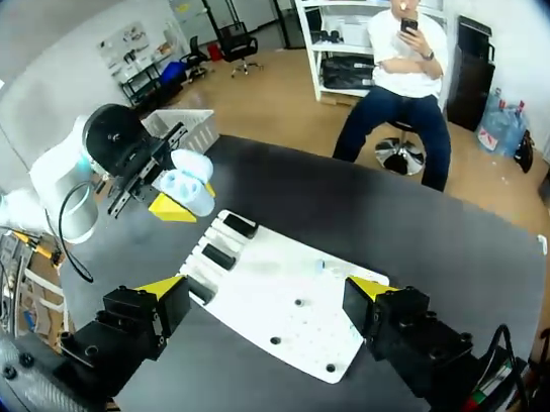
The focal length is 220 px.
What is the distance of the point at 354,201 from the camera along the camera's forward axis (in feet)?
1.101

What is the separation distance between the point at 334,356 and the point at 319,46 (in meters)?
1.933

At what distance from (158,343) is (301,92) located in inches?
93.94

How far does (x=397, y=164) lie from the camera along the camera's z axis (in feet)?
4.162

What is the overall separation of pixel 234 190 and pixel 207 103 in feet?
8.417

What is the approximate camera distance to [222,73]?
3121 mm

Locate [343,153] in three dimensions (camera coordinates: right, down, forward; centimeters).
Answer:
(35.7, -27.2, 106.0)

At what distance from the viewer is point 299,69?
2447 millimetres

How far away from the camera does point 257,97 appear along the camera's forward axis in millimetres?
2201

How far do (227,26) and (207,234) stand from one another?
3488 millimetres

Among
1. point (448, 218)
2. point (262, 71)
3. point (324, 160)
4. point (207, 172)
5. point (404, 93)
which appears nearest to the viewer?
point (207, 172)

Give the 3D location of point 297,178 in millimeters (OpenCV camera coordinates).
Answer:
(42, -51, 392)

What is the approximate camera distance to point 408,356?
0.145 feet

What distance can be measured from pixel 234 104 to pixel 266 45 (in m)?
2.374

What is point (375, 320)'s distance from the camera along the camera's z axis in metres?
0.070

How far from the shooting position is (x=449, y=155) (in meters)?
0.735

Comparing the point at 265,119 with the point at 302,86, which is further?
the point at 302,86

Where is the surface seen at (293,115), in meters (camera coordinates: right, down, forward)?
(0.171, -0.823, 1.823)

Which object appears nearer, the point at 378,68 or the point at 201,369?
the point at 201,369

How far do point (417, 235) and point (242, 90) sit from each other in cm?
272.2

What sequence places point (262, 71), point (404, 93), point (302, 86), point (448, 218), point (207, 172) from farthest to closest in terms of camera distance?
point (262, 71), point (302, 86), point (404, 93), point (448, 218), point (207, 172)

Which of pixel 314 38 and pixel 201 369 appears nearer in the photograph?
pixel 201 369

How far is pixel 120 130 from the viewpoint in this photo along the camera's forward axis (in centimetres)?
17.3
